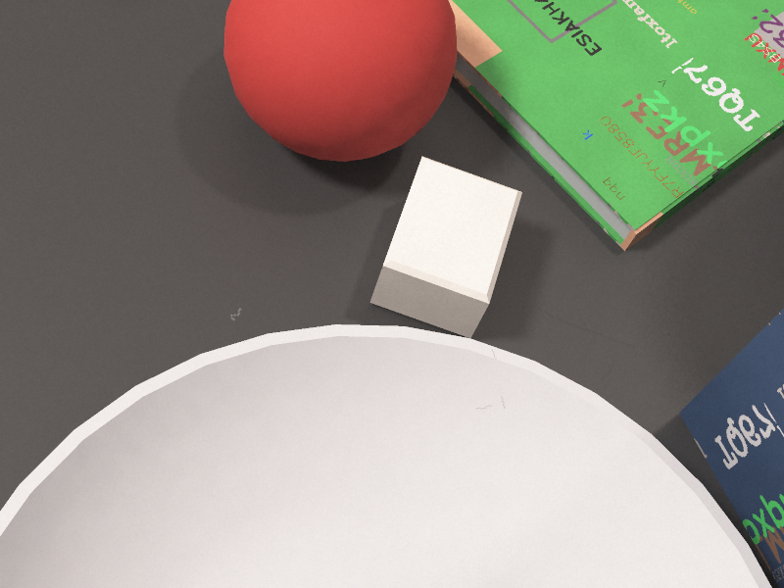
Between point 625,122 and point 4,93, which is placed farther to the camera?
point 625,122

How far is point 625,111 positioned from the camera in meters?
0.355

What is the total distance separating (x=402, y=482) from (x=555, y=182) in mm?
110

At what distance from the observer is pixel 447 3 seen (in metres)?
0.314

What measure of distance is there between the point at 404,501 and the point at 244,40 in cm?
12.1

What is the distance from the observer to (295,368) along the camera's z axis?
27.7cm

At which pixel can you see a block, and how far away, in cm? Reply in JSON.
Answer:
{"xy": [447, 248], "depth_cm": 30.6}

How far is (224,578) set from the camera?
0.901 ft

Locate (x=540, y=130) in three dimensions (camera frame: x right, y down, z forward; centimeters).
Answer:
(4.3, -4.7, 34.6)

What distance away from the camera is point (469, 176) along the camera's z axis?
318 mm

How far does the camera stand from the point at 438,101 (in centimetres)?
31.8

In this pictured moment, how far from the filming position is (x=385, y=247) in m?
0.330

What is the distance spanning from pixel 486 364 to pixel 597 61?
0.125m

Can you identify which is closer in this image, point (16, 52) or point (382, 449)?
point (382, 449)

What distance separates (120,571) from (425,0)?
0.157 m

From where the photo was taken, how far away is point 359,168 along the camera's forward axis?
0.341 metres

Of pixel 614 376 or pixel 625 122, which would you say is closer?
pixel 614 376

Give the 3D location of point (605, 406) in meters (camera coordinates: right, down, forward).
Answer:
(0.050, 0.026, 0.281)
